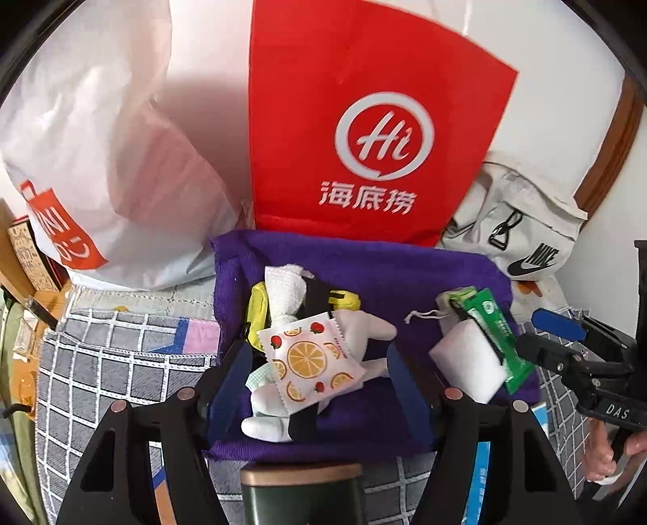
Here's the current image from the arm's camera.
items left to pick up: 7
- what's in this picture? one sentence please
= a gripper reaches toward a pile of small items, including a fruit-patterned packet, on a purple cloth, with a red paper bag and a white plastic bag standing behind it.
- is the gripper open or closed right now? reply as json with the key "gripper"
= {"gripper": "open"}
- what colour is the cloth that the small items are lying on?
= dark purple
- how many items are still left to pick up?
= there are 7 items left to pick up.
- State how much farther from the camera the surface at (445,122) is than the surface at (309,485). Answer in m.
= 0.046
- Between the orange-print packet at (309,360) and the surface at (445,122), what's the distance (m)?
= 0.220
